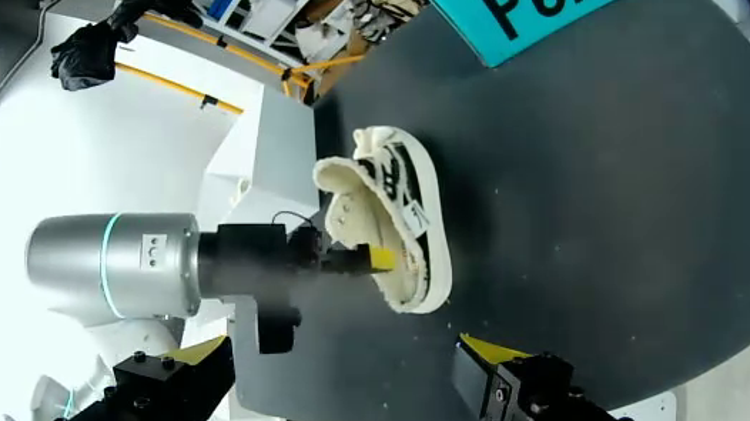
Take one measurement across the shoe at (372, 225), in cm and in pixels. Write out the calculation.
Actual size ≈ 12.8 cm
Edges: (331, 235), (441, 210)
Size in the image = √((441 − 331)² + (235 − 210)²) = 113 px
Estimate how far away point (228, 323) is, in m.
1.167
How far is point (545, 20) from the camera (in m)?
0.239
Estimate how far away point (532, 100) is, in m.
0.278
